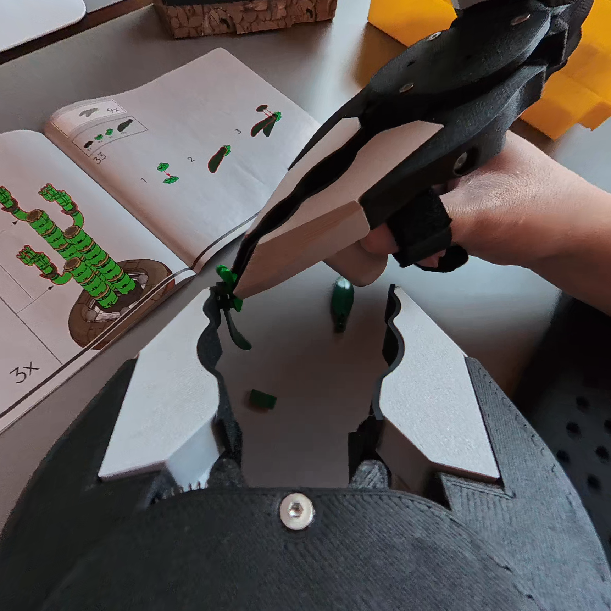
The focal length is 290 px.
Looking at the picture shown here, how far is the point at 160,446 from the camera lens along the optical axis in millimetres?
64

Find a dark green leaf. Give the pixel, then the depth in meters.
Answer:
(341,300), 0.213 meters

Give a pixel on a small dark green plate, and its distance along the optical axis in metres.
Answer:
(263, 399), 0.182 metres

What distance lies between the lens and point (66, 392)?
0.171 metres

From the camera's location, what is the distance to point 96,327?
0.185 m

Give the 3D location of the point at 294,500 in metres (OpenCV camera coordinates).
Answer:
(-0.002, 0.036, 0.051)

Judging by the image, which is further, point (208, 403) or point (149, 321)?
point (149, 321)

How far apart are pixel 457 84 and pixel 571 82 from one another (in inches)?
11.96

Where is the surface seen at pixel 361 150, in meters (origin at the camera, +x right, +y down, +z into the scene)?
(0.023, -0.064, 0.120)

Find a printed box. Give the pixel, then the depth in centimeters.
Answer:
(244,5), 29.6 centimeters

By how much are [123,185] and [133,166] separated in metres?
0.019

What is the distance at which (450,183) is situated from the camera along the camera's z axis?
140 mm

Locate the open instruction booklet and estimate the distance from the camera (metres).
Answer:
[119, 200], 0.223 metres

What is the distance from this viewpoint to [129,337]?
188 millimetres

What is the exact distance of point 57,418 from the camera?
16.6 cm

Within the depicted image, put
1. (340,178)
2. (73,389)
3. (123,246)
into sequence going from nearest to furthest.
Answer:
(340,178) < (73,389) < (123,246)

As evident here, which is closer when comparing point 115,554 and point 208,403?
point 115,554

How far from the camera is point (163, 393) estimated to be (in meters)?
0.077

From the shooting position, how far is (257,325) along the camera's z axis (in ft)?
0.669

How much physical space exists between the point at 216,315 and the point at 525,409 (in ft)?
0.711

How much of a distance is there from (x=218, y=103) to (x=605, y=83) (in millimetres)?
362
